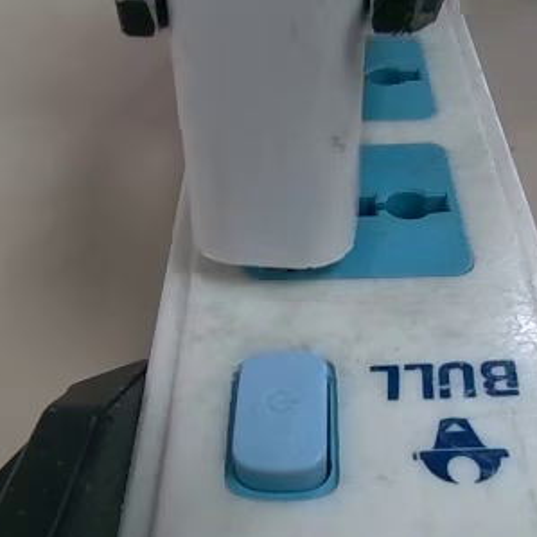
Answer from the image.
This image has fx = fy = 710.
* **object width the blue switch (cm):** 1.2
